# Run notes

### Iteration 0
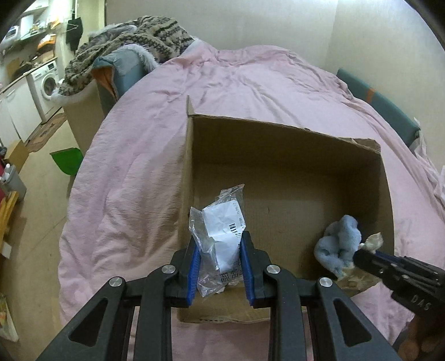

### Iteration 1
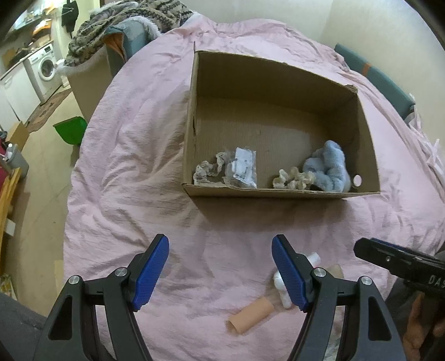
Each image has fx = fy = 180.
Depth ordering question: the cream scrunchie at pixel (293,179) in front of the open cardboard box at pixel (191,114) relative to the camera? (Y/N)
N
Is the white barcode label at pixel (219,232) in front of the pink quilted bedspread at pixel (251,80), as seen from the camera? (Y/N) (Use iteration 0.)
Y
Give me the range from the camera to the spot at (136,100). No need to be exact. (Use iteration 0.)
37 cm
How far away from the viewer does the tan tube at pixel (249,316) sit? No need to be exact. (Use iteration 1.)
15 cm
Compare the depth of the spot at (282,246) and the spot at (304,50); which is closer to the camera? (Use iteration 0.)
the spot at (282,246)
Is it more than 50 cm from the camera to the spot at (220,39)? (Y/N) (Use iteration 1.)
Y
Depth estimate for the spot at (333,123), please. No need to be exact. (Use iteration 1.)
30 cm
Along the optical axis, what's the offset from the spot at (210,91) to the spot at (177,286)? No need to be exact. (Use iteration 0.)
-48 cm
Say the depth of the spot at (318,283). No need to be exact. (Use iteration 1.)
6 cm
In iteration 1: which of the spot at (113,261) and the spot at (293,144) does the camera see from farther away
the spot at (293,144)
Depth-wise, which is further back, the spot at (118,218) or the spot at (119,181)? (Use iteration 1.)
the spot at (119,181)
